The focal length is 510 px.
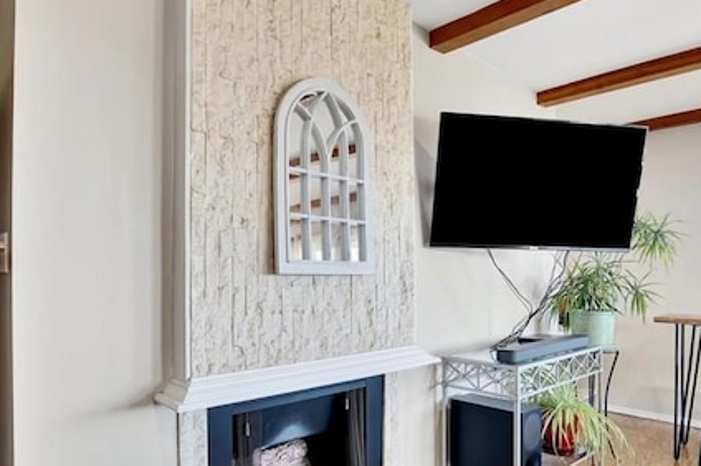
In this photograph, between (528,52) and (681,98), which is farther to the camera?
(681,98)

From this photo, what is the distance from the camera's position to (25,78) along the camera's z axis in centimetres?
138

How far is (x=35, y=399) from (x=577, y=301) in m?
3.05

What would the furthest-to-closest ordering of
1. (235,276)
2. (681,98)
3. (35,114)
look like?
(681,98)
(235,276)
(35,114)

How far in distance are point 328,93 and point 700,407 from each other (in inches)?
151

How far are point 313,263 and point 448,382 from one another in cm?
119

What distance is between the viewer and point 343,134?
2217mm

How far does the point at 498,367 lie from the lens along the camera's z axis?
2469mm

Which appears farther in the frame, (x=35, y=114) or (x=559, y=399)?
(x=559, y=399)

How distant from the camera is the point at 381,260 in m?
2.34

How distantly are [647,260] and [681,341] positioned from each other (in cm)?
84

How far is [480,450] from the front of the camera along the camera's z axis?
2.61m

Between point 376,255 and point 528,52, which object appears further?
point 528,52

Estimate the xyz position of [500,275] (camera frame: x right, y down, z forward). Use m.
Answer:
(0.90, 0.26, 3.22)

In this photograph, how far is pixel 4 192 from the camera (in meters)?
1.42

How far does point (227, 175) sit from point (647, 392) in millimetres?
4054

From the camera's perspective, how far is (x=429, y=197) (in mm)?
2797

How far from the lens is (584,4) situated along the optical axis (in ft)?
8.54

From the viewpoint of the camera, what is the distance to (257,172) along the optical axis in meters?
1.88

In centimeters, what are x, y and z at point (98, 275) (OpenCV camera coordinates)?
(-77, 13, 149)

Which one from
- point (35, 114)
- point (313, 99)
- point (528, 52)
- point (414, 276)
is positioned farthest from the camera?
point (528, 52)

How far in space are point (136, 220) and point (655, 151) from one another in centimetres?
424

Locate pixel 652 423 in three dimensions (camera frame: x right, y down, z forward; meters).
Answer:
(2.32, 1.49, 4.13)
